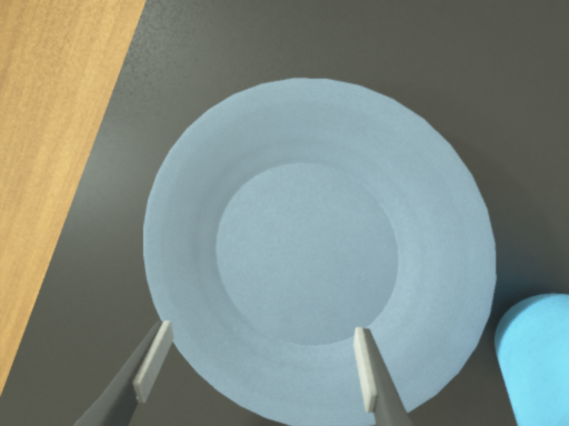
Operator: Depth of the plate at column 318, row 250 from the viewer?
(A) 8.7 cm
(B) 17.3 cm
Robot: B
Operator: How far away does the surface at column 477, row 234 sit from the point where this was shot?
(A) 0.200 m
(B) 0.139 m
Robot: B
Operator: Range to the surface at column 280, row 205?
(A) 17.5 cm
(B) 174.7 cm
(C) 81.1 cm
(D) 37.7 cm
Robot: A
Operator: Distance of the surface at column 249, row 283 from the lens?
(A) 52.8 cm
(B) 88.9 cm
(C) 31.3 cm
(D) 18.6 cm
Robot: D
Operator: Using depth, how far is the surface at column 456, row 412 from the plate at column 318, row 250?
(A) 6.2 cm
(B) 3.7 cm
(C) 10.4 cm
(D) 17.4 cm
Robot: C
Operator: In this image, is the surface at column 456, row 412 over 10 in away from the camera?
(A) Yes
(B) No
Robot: B
